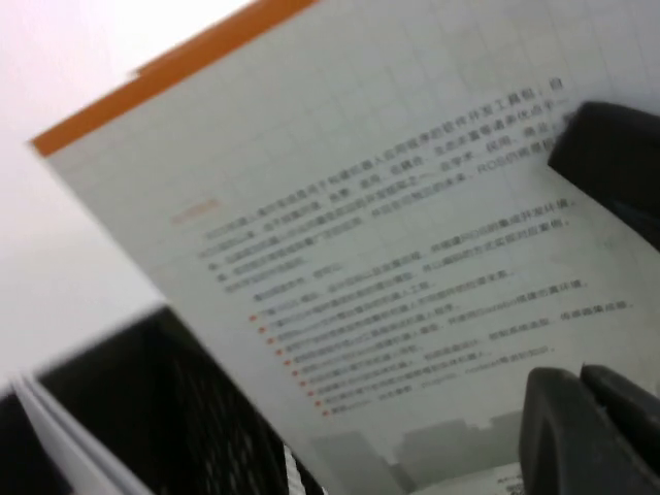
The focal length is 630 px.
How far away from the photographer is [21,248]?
1.520ft

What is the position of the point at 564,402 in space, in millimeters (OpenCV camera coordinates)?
(36, 23, 98)

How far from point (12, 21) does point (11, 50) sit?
2.3 centimetres

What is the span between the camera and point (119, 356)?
40.5 cm

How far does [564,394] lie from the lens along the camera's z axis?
101 mm

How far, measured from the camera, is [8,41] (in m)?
0.485

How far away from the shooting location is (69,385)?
0.380m

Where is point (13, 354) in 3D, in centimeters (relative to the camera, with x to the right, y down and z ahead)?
(-22.2, 7.0, 44.1)

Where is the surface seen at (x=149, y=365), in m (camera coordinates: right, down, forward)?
(-0.122, 0.075, 0.419)

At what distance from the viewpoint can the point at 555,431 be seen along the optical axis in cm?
9.3

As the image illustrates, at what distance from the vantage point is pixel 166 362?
41.2 centimetres

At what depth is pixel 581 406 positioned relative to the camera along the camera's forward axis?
96 millimetres

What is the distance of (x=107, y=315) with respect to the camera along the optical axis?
0.453 metres
